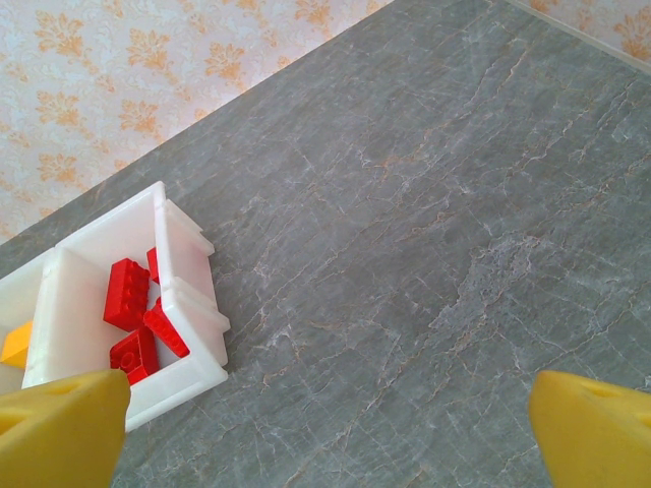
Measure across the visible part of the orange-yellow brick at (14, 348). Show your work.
Actual size: about 3.6 cm
Endpoints: (12, 365), (18, 327)
Apparent size = sqrt((18 - 12)^2 + (365 - 327)^2) = 38 px
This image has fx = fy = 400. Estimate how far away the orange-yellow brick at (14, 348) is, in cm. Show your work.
Distance from the camera = focal length * actual size / apparent size = 400 * 3.6 / 38 = 37.9 cm
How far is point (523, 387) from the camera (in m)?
0.230
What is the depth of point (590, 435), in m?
0.074
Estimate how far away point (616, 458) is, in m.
0.067
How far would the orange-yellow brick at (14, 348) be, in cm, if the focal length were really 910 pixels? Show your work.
Distance from the camera = focal length * actual size / apparent size = 910 * 3.6 / 38 = 86.2 cm
